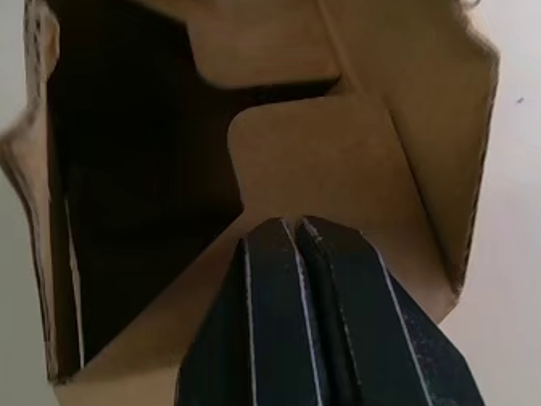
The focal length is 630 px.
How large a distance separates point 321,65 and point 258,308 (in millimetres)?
80

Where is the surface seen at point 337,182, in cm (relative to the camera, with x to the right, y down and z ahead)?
(1.2, -0.4, 11.7)

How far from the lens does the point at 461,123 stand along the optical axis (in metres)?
0.10

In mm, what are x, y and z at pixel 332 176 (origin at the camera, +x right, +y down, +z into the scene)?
(11, -5, 118)

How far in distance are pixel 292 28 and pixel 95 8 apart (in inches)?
1.76

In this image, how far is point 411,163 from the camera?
11.9 cm

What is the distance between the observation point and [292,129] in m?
0.12

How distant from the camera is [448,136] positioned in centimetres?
10.7

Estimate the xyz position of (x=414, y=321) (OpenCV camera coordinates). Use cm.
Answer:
(1.6, 1.3, 6.8)

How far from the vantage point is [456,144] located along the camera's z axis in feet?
0.34

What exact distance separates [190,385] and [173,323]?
0.04 meters

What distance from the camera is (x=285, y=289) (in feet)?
0.23

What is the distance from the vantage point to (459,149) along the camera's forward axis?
104mm

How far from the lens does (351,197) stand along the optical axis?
116mm

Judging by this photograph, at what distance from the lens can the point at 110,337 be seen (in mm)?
121

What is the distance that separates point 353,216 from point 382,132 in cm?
1.9
